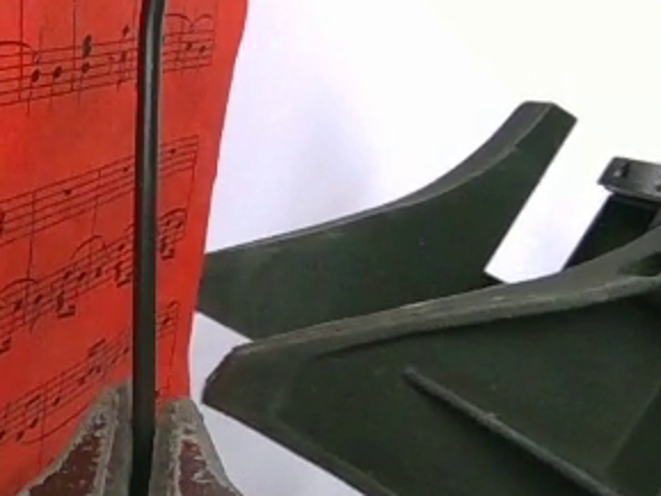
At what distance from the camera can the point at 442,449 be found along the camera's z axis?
0.189 m

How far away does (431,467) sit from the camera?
18.9cm

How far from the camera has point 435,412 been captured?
187 mm

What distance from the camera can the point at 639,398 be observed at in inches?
7.57

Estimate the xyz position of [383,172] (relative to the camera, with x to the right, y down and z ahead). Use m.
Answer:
(0.031, -0.047, 0.637)

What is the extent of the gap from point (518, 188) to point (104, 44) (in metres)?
0.152

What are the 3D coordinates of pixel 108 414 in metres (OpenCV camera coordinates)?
(-0.029, 0.022, 0.127)

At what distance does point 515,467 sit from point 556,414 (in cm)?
1.3

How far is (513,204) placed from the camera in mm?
290

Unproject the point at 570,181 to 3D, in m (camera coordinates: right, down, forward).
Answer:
(0.140, -0.039, 0.614)

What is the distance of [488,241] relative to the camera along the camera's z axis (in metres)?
0.288

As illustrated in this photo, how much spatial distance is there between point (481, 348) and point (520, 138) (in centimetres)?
11.8

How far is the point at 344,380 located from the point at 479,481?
0.108 feet

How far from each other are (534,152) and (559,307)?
0.381 feet

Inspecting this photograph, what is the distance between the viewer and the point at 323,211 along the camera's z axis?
2.137ft

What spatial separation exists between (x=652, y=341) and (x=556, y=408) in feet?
0.071

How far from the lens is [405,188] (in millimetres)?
637

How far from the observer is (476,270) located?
0.288 meters
